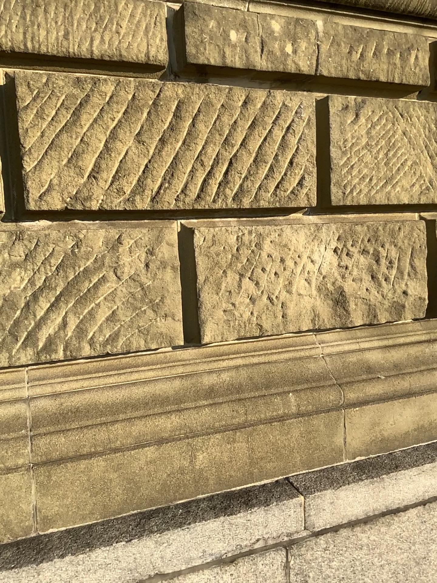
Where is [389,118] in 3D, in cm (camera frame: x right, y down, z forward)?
(73, -71, 207)

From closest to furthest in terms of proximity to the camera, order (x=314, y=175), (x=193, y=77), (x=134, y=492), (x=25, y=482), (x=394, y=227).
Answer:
(x=25, y=482) → (x=134, y=492) → (x=193, y=77) → (x=314, y=175) → (x=394, y=227)

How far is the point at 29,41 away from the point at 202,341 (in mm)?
1189

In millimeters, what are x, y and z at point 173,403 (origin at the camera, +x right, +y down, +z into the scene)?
(-162, 430, 1761)

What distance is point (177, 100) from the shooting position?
1731mm

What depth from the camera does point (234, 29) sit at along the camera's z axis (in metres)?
1.77

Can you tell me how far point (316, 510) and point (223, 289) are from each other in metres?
0.88

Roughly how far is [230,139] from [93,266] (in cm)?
69

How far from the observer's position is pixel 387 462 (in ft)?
6.26

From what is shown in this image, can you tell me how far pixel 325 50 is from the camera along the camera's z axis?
1.91 meters

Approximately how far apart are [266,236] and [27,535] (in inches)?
51.8

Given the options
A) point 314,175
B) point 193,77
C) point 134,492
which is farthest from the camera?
point 314,175

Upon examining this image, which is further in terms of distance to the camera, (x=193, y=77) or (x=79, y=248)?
(x=193, y=77)

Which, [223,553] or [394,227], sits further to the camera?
[394,227]

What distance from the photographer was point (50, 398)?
1667 mm

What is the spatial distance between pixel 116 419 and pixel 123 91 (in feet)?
3.70

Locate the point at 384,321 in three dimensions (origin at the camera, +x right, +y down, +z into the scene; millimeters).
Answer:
(741, 160, 2141)

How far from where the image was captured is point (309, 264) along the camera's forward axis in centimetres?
198

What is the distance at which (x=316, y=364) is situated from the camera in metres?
2.02

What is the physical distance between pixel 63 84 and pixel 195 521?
4.91 feet

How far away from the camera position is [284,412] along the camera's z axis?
185 centimetres

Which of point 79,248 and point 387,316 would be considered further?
point 387,316

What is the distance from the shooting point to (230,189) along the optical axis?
1.82 metres
